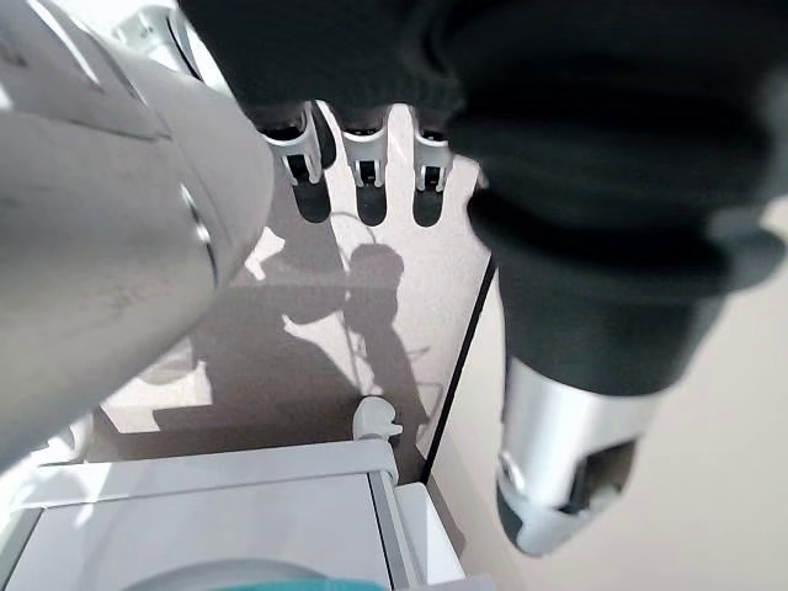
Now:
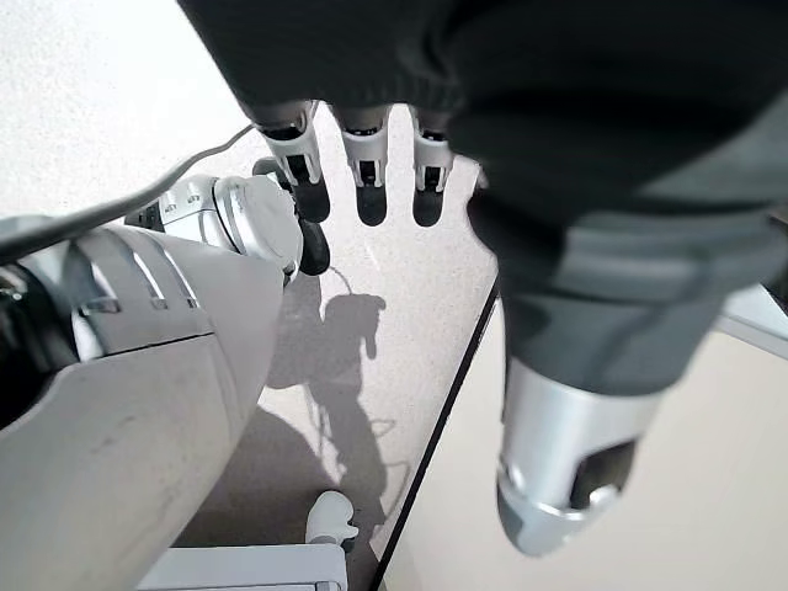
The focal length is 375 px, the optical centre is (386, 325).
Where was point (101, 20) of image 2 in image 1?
out of view
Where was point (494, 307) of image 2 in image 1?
hidden
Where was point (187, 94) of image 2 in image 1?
out of view
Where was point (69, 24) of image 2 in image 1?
out of view
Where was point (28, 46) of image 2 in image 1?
out of view
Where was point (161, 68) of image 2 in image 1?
out of view
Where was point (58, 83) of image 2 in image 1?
out of view
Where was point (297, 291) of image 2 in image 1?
hidden
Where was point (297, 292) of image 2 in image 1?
hidden
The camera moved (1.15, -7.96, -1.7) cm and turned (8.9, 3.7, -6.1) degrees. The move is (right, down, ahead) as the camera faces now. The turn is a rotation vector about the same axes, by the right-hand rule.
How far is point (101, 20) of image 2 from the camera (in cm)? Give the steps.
In image 1: out of view, so can't triangulate
Estimated depth ≈ 50.5 cm
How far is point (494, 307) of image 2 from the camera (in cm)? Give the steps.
In image 1: hidden, so can't triangulate
Estimated depth ≈ 76.2 cm
